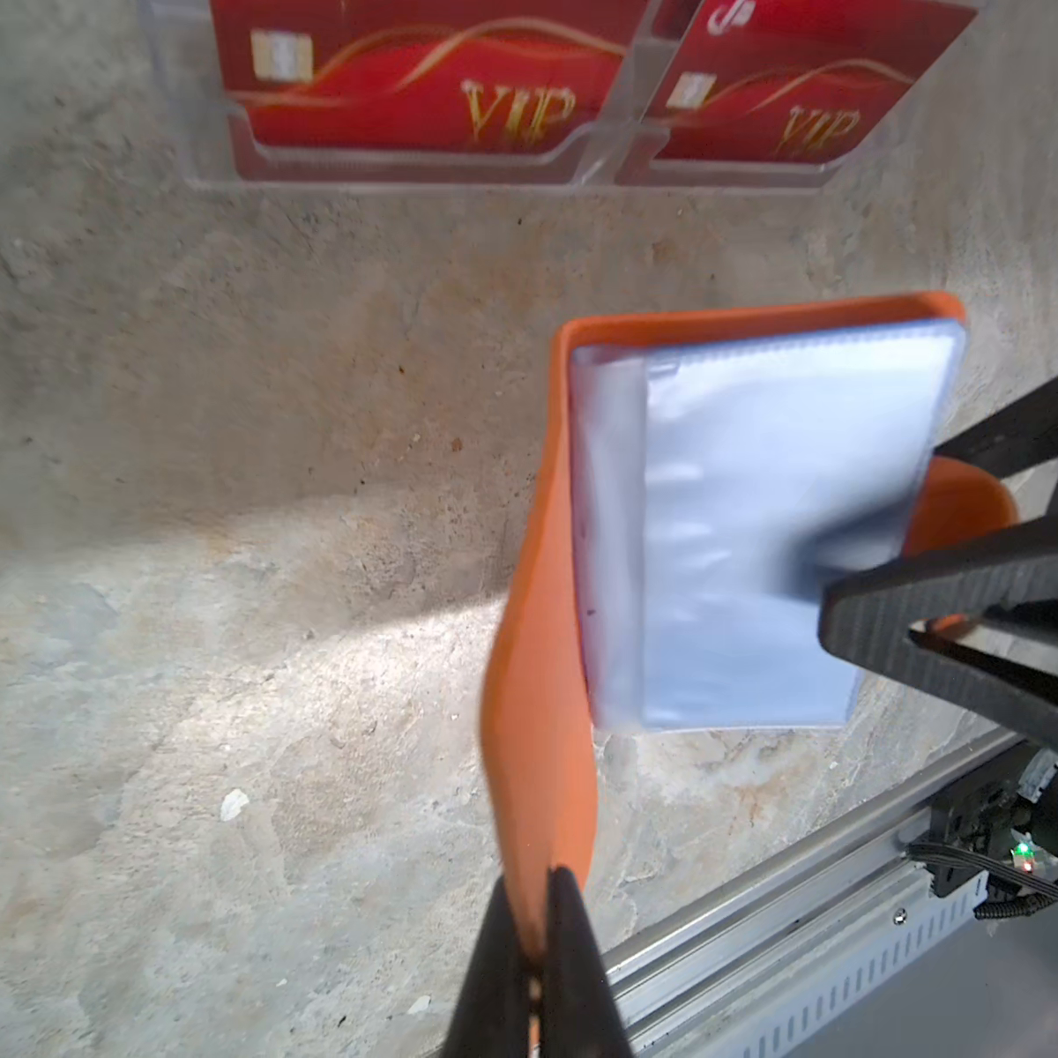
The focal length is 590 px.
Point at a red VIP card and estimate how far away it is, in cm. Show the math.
Position in the image: (400, 75)
Edge pixels: (222, 76), (614, 76)
Apparent span = 614 - 222 = 392 px
Real span: about 8.5 cm
Depth = focal length * real span / apparent span = 590 * 8.5 / 392 = 12.8 cm
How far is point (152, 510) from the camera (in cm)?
14.6
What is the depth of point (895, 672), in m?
0.121
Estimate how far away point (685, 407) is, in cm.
10.6
